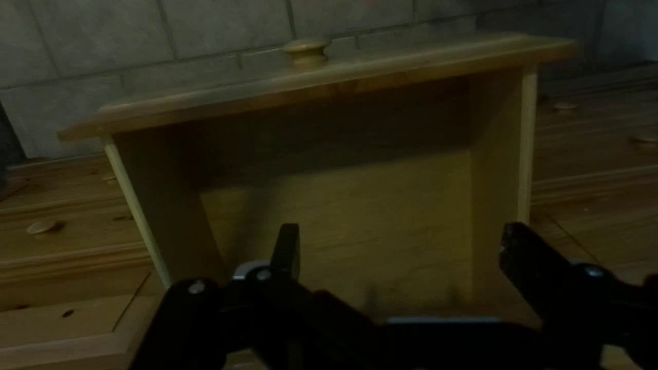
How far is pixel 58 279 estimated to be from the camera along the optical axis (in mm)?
507

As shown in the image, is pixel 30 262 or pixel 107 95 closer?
pixel 30 262

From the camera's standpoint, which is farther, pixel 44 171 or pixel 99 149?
pixel 99 149

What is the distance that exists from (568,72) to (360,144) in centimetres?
97.5

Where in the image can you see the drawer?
[370, 205]

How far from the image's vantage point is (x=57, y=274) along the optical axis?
0.52 meters

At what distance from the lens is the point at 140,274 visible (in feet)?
1.61

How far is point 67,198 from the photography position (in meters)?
0.79

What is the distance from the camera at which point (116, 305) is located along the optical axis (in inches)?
17.32

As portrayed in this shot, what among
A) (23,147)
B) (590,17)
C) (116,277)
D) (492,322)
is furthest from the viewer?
(23,147)

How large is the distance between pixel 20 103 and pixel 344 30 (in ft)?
2.82

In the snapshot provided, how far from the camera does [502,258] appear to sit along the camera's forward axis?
161 millimetres

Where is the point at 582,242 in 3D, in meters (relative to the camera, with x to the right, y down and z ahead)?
(0.275, 0.061, 0.413)

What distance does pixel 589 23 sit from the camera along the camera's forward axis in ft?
3.12

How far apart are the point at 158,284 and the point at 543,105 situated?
858 millimetres

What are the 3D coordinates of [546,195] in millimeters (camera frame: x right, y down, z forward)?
(291, 10, 508)

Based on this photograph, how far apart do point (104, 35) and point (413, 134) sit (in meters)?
0.95

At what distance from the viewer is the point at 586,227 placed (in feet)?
1.43
